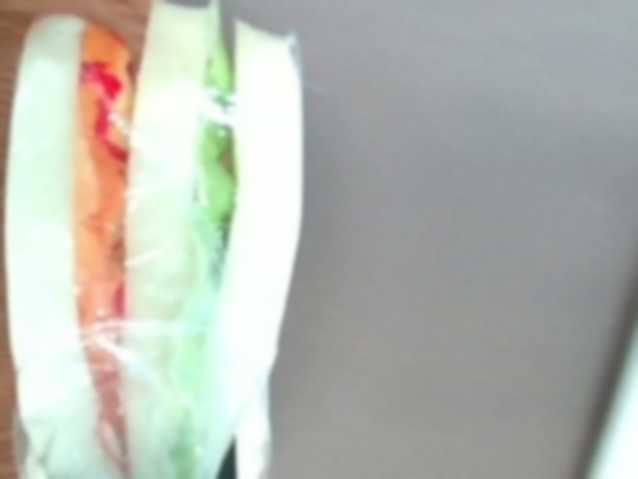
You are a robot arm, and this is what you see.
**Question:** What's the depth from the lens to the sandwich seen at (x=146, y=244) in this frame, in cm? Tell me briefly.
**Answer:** Looks like 13.4 centimetres.

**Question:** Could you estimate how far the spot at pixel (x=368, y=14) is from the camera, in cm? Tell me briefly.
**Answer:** 39.4 centimetres from the camera.

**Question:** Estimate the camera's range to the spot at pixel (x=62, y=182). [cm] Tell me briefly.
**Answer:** Somewhere near 13.6 centimetres.

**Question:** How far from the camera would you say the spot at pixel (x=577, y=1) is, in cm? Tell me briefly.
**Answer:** Roughly 40.4 centimetres from the viewpoint.

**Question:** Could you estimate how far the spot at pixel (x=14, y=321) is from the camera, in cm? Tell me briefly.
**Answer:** Around 13.0 centimetres.

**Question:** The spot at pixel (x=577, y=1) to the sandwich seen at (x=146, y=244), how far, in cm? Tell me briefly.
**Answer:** Straight line: 32.4 centimetres.

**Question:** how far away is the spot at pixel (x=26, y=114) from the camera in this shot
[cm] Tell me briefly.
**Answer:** It's 14.2 centimetres away.

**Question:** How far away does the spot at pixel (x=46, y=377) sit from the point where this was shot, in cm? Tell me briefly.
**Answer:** Estimated at 12.8 centimetres.

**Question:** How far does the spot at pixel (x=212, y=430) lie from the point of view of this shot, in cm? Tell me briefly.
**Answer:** Around 13.0 centimetres.

